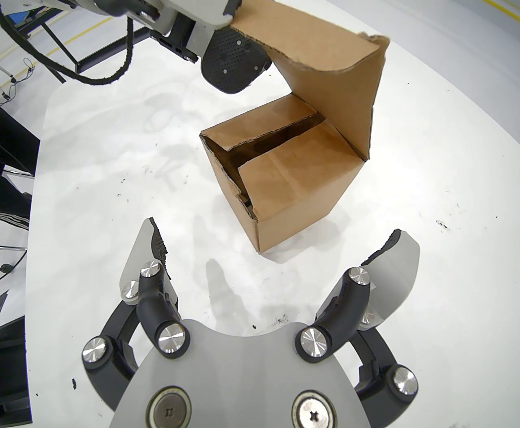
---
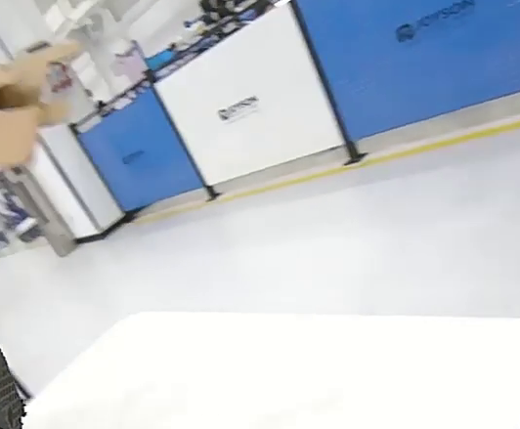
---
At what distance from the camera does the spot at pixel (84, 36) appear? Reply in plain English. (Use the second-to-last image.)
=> The z-distance from the camera to the spot at pixel (84, 36) is 1.909 m.
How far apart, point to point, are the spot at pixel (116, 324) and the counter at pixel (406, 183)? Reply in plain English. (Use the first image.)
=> The distance from the spot at pixel (116, 324) to the counter at pixel (406, 183) is 0.244 m.
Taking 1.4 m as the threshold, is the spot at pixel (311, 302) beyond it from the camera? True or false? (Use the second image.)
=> true
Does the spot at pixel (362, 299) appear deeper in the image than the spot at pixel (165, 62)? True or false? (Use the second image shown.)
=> false
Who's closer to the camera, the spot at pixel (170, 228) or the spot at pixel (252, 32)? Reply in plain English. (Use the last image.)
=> Measured from the camera, the closer of the spot at pixel (170, 228) and the spot at pixel (252, 32) is the spot at pixel (252, 32).
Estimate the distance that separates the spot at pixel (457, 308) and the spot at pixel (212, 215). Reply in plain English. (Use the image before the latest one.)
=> The spot at pixel (212, 215) lies at a distance from the spot at pixel (457, 308) of about 0.229 m.
